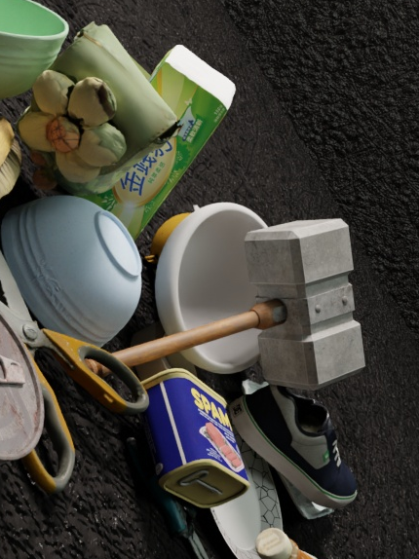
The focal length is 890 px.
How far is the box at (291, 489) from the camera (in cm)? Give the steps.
Opposite edges: (245, 379), (319, 518)
True size across the view ≈ 20.4 cm
Apparent size = √((319 − 245)² + (518 − 379)²) = 157 px
Depth = focal length × true size / apparent size = 890 × 20.4 / 157 = 115.6 cm
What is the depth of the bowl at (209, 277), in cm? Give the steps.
Opposite edges: (219, 202), (210, 372)
True size across the view ≈ 18.0 cm
Apparent size = √((219 − 210)² + (372 − 202)²) = 170 px
Depth = focal length × true size / apparent size = 890 × 18.0 / 170 = 94.2 cm
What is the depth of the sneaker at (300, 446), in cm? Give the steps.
Opposite edges: (244, 394), (357, 495)
True size across the view ≈ 17.4 cm
Apparent size = √((357 − 244)² + (495 − 394)²) = 152 px
Depth = focal length × true size / apparent size = 890 × 17.4 / 152 = 101.9 cm
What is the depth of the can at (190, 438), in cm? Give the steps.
Opposite edges: (168, 369), (211, 508)
True size across the view ≈ 13.1 cm
Apparent size = √((211 − 168)² + (508 − 369)²) = 145 px
Depth = focal length × true size / apparent size = 890 × 13.1 / 145 = 80.4 cm
